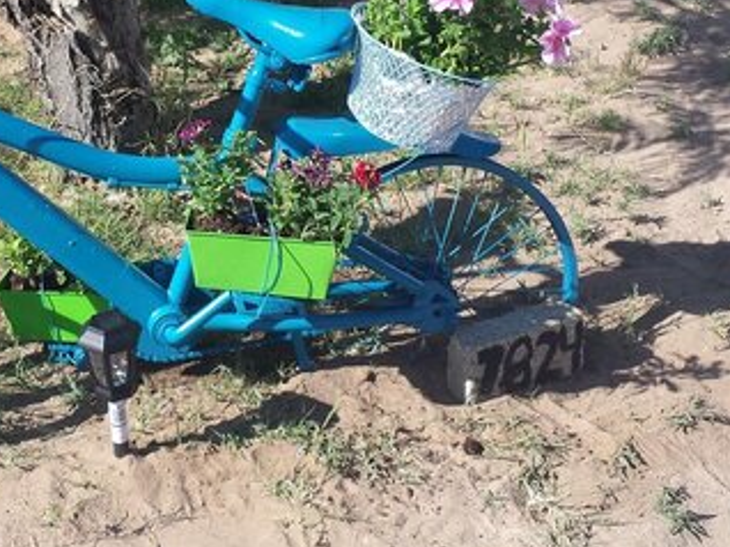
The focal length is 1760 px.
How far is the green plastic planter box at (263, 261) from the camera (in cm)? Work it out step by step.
Opposite edges: (189, 259), (334, 273)
Real size ≈ 31.8 cm
Size in pixels = √((334 - 189)² + (273 - 259)²) = 146 px
Distance from the camera = focal length × real size / size in pixels = 1760 × 31.8 / 146 = 383.3 cm
